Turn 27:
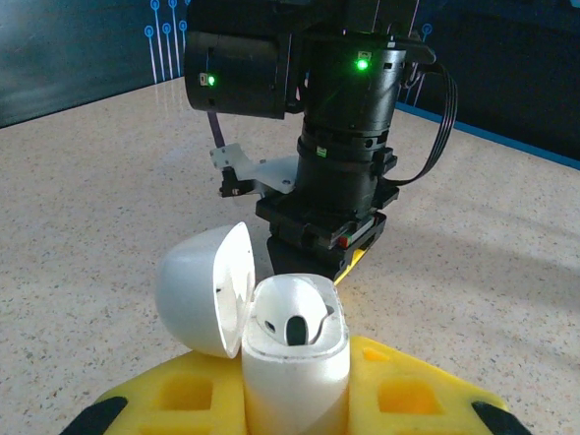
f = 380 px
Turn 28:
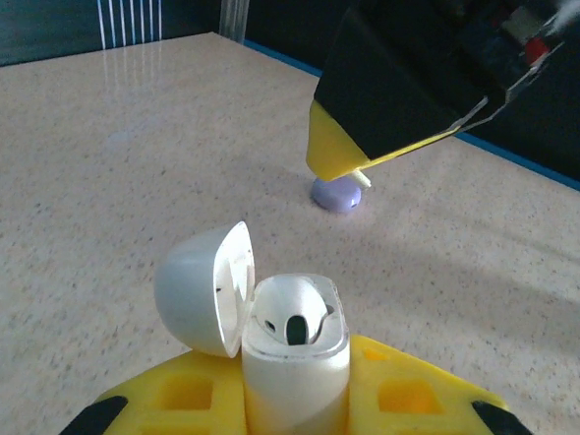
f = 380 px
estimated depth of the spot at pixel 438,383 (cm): 6.5
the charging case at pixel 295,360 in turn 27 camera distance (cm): 6.2
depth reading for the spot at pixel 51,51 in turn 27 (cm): 52.1
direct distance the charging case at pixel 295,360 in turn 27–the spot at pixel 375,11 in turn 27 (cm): 17.1
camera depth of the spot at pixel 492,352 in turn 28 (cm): 28.6
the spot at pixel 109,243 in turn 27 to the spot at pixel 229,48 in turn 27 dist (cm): 23.3
